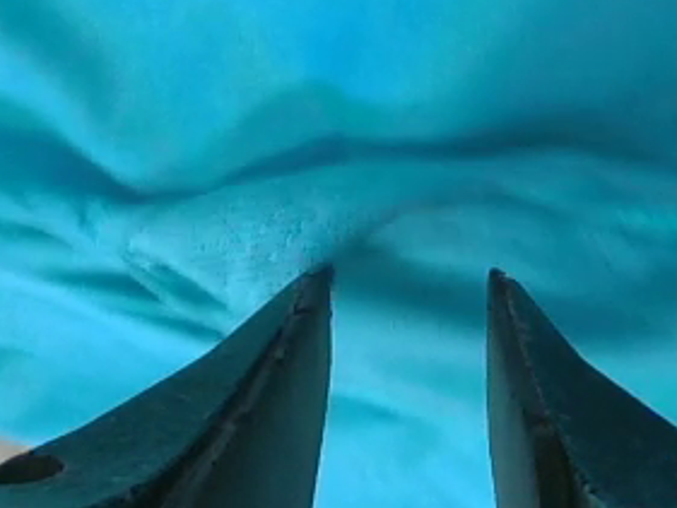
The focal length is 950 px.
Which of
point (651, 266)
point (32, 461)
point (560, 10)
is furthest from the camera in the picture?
point (651, 266)

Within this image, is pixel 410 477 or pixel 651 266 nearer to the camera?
pixel 651 266

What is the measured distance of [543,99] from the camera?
16.1cm

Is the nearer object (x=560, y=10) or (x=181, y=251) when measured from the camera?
(x=560, y=10)

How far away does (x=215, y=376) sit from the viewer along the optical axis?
105 millimetres

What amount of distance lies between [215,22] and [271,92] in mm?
17

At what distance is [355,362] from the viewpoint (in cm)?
21.7

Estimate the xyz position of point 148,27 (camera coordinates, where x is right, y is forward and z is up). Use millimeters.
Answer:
(-37, 187, 44)

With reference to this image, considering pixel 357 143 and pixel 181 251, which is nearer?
pixel 357 143

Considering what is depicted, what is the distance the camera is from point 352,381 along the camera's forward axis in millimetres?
223

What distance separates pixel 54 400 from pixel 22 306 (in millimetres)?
34

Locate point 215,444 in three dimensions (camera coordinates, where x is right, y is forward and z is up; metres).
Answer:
(-0.011, 0.087, -0.017)

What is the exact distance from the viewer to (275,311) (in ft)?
0.42

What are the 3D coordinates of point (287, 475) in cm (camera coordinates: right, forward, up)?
(-0.6, 12.0, -2.7)

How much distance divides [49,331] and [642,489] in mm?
222

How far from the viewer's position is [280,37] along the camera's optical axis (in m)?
0.17

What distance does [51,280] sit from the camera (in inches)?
9.55

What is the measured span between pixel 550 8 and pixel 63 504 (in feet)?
0.37

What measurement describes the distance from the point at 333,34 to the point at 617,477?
0.378ft

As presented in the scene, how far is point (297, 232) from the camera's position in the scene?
0.20 metres

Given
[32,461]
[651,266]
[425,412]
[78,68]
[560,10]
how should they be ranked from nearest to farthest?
[32,461], [560,10], [651,266], [78,68], [425,412]

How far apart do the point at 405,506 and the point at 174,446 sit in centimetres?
17.4

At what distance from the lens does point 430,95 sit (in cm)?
16.9
